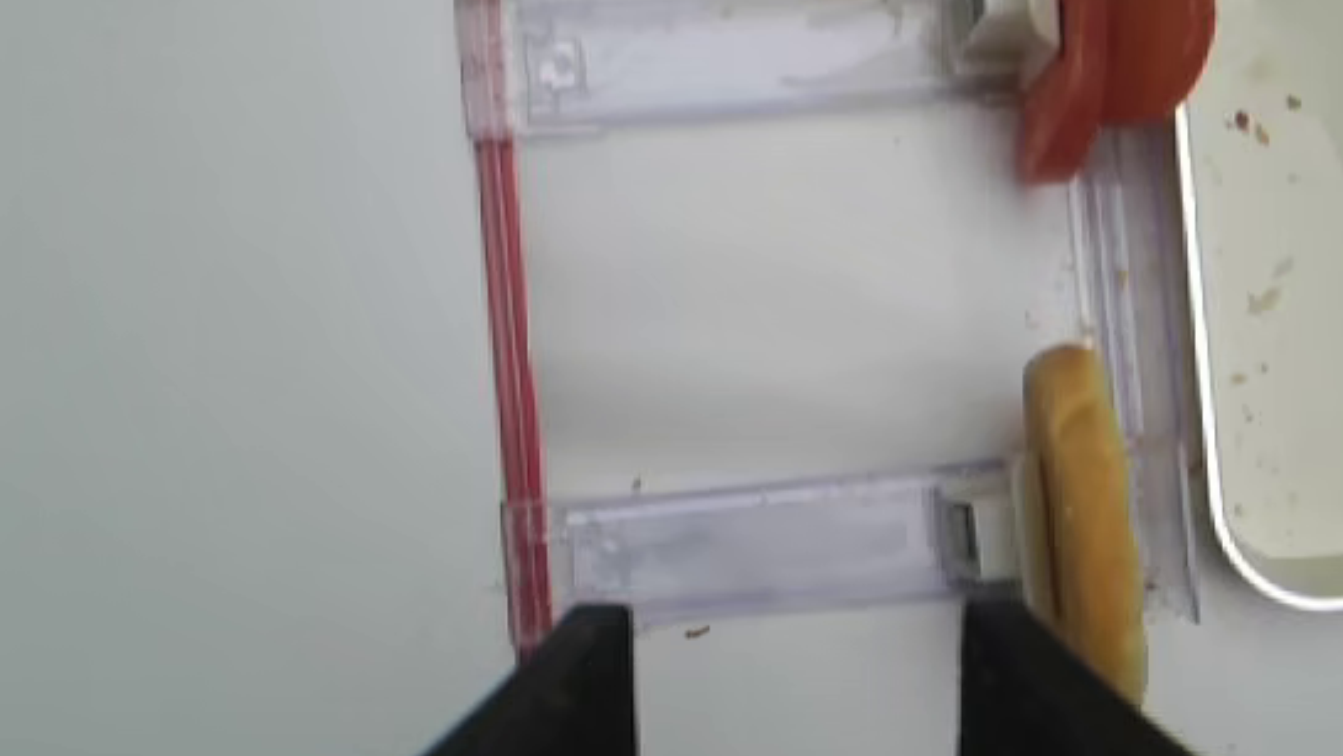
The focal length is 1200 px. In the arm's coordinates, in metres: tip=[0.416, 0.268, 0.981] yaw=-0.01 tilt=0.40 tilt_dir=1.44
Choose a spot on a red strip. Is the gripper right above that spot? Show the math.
Red strip: at (528, 493)
Spot straight below the gripper: (749, 532)
Error right in the picture ~ -0.061 m
Error up in the picture ~ 0.011 m
Picture right, in the arm's axes = (cos(yaw), sin(yaw)) = (cos(-0.01), sin(-0.01)) = (1.000, -0.010)
Picture up, in the arm's axes = (-sin(yaw), cos(yaw)) = (0.010, 1.000)
Move = error right * picture right + error up * picture up = -0.061 * (1.000, -0.010) + 0.011 * (0.010, 1.000) = (-0.061, 0.012) m
Target = tip + move = (0.416, 0.268) + (-0.061, 0.012) = (0.355, 0.280) m
Distance to move = sqrt((-0.061)**2 + 0.012**2) = 0.062 m
Lined up (within 0.02 m)? 0.062 >= 0.02, so no
